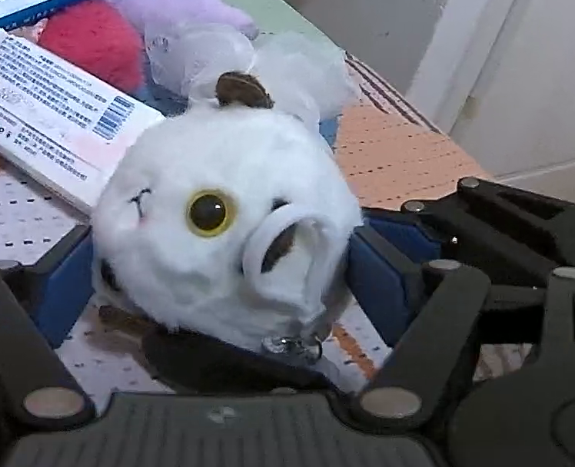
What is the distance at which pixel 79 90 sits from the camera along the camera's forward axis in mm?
187

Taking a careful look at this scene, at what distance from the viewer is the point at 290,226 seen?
13.5 centimetres

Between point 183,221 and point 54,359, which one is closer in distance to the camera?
point 54,359

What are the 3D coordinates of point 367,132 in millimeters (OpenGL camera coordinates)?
(43, 53, -300)

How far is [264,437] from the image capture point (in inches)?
2.31

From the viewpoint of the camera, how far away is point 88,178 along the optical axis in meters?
0.18

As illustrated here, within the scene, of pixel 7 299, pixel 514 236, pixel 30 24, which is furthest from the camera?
pixel 30 24

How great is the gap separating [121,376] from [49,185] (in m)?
0.07

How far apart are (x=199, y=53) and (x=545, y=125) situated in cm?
105.7

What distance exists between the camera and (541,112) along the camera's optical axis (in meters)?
1.05

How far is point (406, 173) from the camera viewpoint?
0.933 feet

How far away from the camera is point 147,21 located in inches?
10.46

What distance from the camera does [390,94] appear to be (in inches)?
13.52

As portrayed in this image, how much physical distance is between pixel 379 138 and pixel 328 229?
0.569 feet

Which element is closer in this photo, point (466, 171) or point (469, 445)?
point (469, 445)

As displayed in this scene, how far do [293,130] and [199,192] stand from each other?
3.1cm

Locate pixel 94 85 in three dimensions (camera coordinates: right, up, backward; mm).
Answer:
(-68, 51, -189)

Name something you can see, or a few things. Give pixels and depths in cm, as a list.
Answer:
- white plush cat [224,229]: 13.3 cm
- flat tissue pack [51,121]: 18.4 cm
